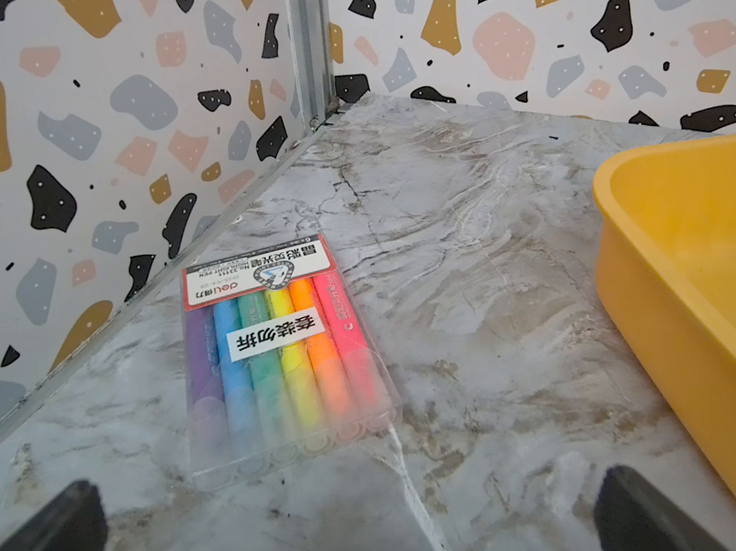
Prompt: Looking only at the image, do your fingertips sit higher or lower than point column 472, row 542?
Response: higher

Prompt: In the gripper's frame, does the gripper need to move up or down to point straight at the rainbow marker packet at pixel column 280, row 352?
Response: down

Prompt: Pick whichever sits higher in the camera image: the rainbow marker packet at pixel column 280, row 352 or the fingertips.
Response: the rainbow marker packet at pixel column 280, row 352

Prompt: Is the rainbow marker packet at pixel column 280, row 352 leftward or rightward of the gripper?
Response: left

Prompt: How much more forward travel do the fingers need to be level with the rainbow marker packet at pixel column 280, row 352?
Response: approximately 13.2 cm

